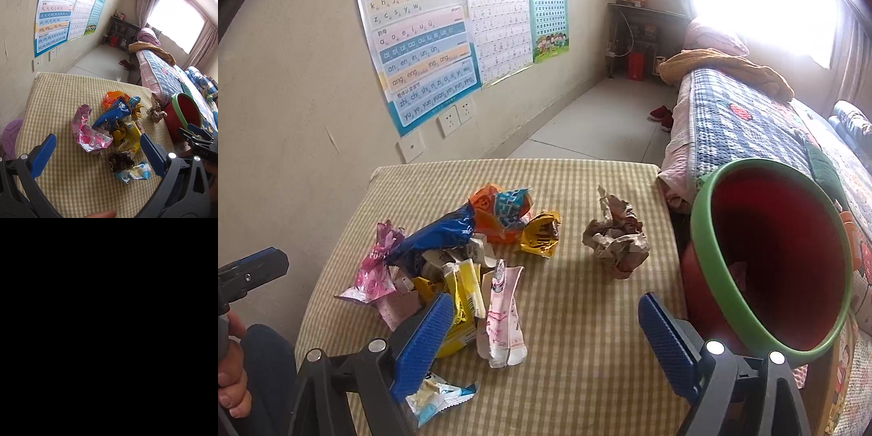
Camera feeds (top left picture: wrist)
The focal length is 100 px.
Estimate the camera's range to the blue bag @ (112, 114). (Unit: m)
0.265 meters
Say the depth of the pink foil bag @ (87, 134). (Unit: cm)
23.6 centimeters
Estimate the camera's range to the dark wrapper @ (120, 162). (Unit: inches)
8.7 inches
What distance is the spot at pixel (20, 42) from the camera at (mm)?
273 millimeters
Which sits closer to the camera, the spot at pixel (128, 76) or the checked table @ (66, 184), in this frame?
The checked table @ (66, 184)
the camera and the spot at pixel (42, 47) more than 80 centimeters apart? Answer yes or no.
No
